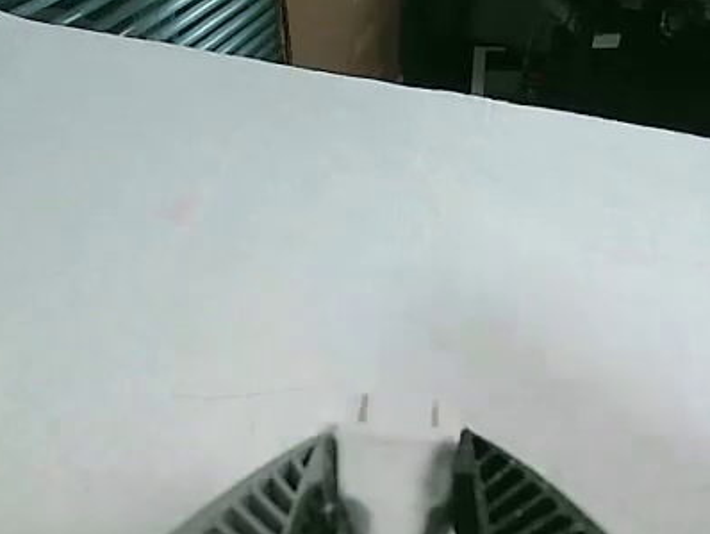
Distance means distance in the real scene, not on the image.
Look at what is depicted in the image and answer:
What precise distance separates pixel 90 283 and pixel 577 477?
0.17 m

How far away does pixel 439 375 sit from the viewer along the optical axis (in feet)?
0.85

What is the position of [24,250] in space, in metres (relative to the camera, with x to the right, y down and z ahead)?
(-0.119, -0.006, 0.298)

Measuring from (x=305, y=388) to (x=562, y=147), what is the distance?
17.0 cm

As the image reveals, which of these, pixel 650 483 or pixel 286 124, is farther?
pixel 286 124

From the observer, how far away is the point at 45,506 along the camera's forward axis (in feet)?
0.73

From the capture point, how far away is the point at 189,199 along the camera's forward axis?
32.0cm

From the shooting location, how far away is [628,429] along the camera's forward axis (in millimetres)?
245

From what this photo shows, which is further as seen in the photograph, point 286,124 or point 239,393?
point 286,124

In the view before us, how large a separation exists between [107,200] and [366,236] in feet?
0.33

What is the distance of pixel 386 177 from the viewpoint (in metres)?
0.33

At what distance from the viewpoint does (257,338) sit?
0.884 feet

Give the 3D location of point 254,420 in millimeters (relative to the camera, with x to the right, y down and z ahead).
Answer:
(-30, 46, 245)

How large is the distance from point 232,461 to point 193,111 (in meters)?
0.18

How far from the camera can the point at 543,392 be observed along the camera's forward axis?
0.25 meters

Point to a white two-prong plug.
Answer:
(384, 511)

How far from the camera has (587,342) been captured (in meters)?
0.27
